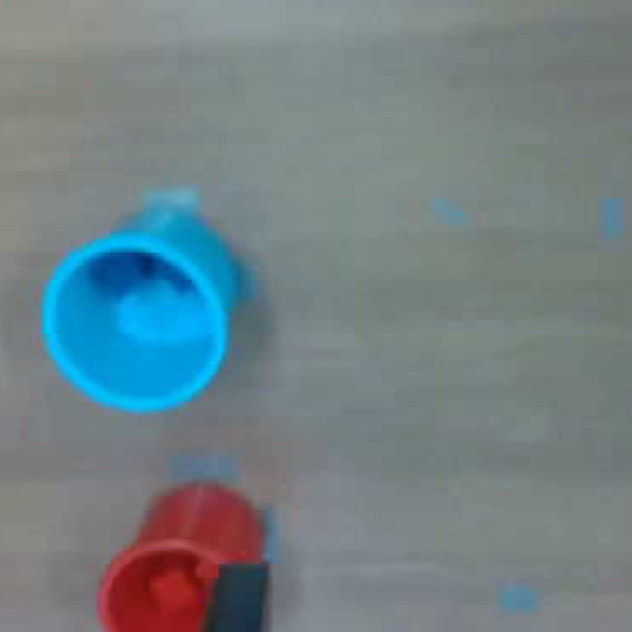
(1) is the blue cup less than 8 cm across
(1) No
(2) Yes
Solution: 1
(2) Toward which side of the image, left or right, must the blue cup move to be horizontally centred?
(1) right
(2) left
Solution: 1
